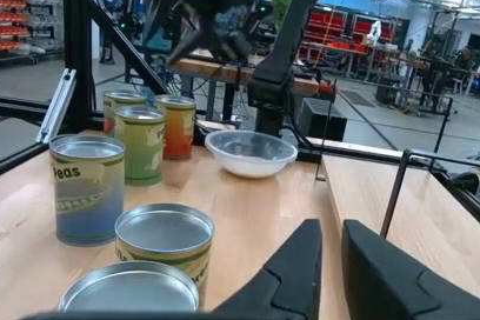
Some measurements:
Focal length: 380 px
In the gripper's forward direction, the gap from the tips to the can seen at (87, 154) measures 252 mm.
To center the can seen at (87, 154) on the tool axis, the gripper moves 209 mm to the left and 51 mm down.
